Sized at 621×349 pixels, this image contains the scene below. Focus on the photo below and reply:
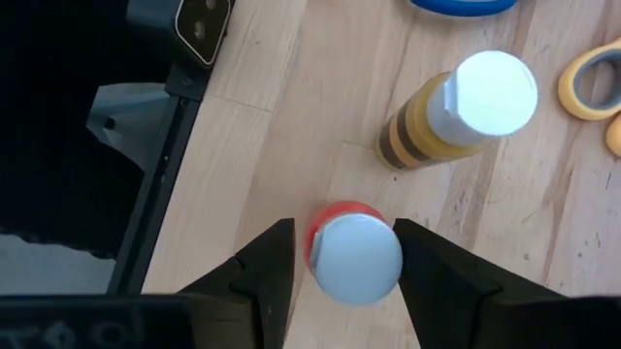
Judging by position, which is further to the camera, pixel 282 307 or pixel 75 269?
pixel 75 269

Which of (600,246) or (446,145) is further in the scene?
(600,246)

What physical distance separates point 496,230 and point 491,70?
0.125 metres

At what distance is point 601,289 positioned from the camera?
17.7 cm

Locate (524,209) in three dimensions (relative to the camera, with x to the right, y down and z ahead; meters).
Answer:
(0.121, 0.019, 0.179)

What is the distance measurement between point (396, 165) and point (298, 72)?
7.6 cm

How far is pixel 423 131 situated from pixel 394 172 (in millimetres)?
76

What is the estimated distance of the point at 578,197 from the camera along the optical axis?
0.179m

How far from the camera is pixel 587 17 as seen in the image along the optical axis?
0.600 ft

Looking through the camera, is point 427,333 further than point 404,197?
No

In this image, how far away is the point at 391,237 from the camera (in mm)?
88

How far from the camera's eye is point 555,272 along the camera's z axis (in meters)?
0.178

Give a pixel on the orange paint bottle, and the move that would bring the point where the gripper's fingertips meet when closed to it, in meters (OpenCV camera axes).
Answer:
[354, 254], offset (0.001, 0.003, -0.021)

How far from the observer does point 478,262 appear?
7.3cm

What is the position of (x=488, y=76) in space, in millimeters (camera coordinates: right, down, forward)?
(47, -27, 83)

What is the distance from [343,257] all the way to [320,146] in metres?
0.100

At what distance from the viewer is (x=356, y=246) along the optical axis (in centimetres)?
8.8

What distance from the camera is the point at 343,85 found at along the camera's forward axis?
180 millimetres
